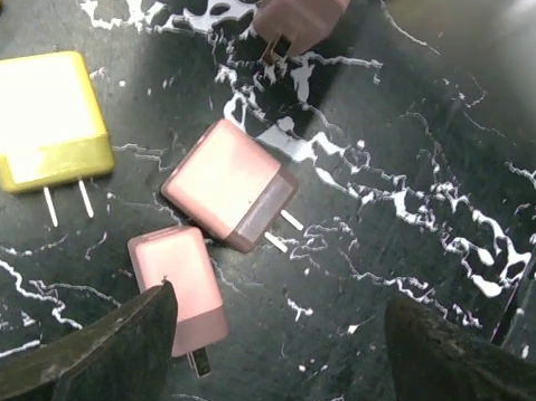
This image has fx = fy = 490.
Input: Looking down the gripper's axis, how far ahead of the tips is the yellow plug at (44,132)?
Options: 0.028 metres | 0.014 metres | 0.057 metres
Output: 0.057 metres
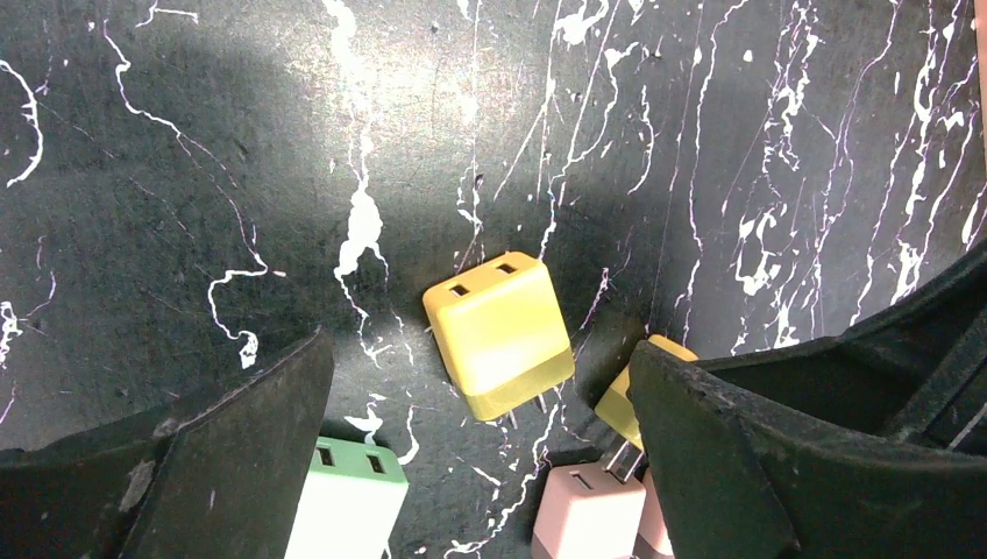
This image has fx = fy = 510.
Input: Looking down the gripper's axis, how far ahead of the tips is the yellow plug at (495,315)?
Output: 0.013 metres
